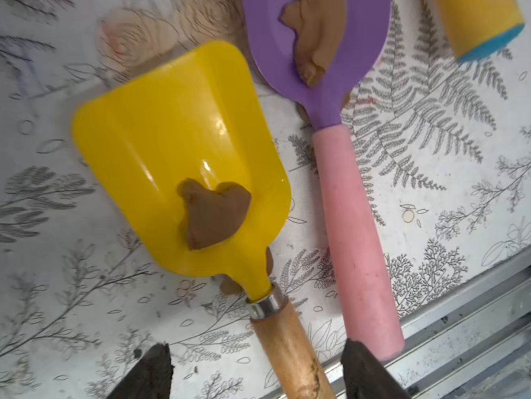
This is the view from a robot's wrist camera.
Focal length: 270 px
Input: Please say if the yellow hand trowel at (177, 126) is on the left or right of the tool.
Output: left
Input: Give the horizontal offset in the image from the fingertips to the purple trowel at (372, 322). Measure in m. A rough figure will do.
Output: right 0.05 meters
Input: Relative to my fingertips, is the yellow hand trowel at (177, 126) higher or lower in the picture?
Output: higher
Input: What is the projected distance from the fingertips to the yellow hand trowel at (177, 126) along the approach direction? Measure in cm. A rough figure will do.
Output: 5 centimeters
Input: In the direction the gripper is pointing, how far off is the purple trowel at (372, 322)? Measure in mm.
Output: 24 millimeters
